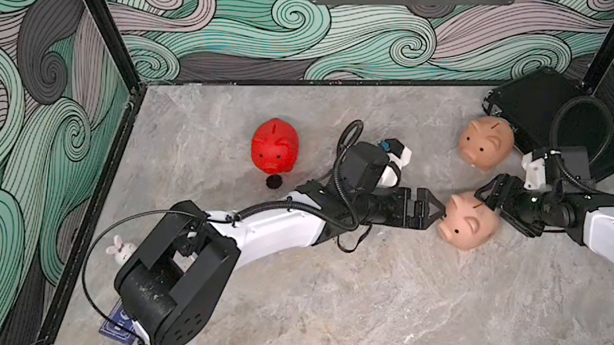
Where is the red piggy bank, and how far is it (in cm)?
(275, 149), 100.3 cm
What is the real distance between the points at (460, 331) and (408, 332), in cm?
9.2
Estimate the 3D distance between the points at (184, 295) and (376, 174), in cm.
33.5
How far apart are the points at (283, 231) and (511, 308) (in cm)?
51.4
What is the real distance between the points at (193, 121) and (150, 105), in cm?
12.7
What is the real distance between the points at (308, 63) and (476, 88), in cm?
43.6
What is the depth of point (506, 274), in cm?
91.5
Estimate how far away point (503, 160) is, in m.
1.044
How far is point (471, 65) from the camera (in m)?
1.242
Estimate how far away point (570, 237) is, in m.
0.671
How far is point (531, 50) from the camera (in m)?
1.207
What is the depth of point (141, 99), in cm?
120.4
